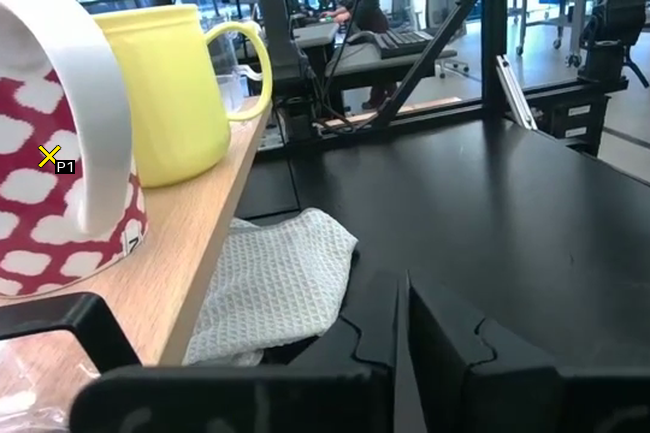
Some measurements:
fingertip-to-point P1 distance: 12 cm
